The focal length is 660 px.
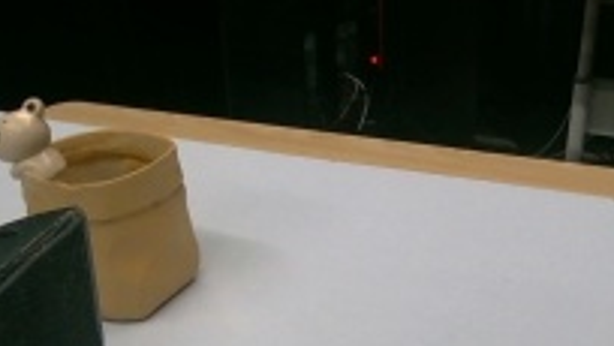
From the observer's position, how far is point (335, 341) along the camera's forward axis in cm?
30.0

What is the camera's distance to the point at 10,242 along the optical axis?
8.1 cm

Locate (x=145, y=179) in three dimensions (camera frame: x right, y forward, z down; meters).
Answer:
(-0.074, 0.310, 0.003)

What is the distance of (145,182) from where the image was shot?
31.0 cm

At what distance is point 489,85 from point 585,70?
282 mm

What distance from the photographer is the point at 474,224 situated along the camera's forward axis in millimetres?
389

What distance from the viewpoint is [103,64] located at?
1.592 meters

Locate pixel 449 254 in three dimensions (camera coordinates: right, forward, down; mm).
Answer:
(81, 361, 46)

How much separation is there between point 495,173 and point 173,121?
1.063 feet

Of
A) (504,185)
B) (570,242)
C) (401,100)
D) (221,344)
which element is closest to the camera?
(221,344)

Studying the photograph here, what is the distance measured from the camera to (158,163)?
0.314 m

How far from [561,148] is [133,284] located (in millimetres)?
1780

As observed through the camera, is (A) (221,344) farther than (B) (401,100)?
No

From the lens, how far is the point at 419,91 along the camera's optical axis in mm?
1851

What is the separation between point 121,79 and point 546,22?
1146mm

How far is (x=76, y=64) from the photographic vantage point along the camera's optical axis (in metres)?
1.627

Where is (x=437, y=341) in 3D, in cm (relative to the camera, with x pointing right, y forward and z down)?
(6.0, 29.2, 7.7)

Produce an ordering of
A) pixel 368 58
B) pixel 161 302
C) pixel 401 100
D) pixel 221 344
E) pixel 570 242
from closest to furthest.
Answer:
pixel 221 344, pixel 161 302, pixel 570 242, pixel 401 100, pixel 368 58

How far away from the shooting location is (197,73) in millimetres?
1564

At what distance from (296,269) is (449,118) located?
4.763 feet

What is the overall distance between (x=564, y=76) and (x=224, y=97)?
3.155 ft

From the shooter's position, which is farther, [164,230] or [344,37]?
[344,37]

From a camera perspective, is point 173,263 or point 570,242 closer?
point 173,263
